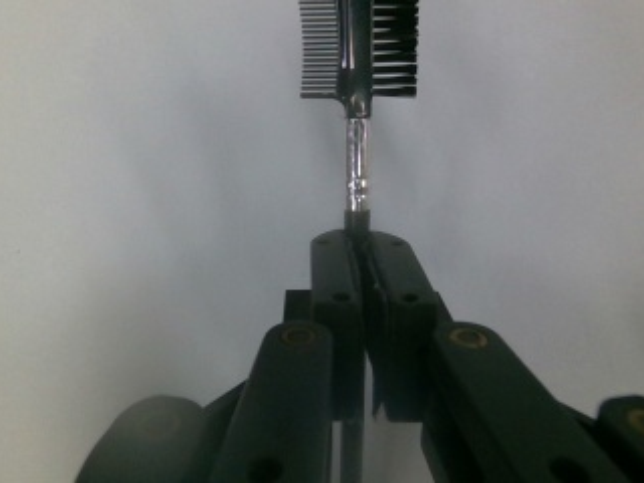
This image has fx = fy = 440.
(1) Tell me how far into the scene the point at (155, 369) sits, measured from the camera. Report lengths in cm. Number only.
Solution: 14.1
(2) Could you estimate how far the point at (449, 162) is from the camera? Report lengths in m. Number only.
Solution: 0.126
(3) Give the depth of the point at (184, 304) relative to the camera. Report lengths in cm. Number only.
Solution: 13.9
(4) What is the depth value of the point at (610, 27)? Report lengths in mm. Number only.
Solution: 119
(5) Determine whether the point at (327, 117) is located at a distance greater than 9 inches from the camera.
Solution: no
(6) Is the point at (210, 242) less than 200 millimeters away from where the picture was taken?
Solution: yes
